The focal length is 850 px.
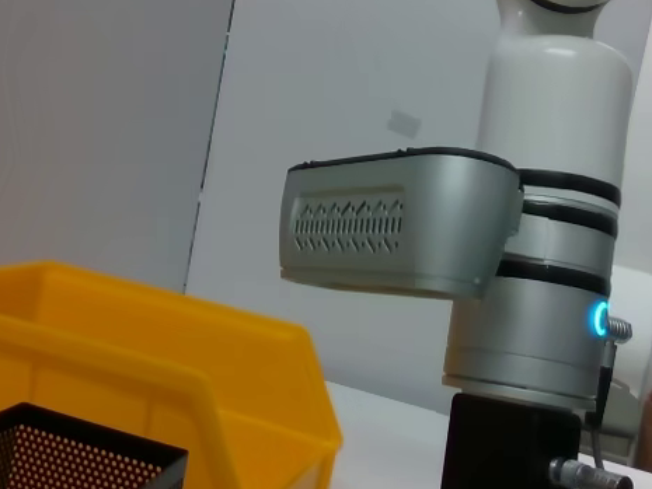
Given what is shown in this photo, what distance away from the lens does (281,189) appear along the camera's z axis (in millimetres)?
865

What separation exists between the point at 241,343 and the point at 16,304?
13.9cm

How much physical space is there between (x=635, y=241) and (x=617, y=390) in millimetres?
462

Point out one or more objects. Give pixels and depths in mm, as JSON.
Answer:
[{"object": "trash can", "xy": [86, 342], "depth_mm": 391}]

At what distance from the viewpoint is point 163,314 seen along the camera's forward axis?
20.38 inches

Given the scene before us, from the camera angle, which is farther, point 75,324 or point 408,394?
point 408,394

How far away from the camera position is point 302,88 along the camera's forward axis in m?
0.851

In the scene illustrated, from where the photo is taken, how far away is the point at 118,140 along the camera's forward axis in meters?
0.721

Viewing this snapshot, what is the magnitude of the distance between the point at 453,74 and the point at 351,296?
23.9 cm

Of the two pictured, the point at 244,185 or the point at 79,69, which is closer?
the point at 79,69

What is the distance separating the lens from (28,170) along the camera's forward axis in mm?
619

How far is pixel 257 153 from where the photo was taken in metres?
0.869

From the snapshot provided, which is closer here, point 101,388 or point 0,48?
point 101,388

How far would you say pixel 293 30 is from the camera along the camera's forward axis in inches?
33.34

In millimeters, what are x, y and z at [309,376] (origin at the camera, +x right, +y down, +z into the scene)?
(-10, 77, 499)

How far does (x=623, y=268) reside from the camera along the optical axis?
263.1 centimetres

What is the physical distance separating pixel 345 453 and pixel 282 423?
0.167 metres

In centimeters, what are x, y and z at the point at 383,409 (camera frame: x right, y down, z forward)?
(5.2, 15.1, 77.9)
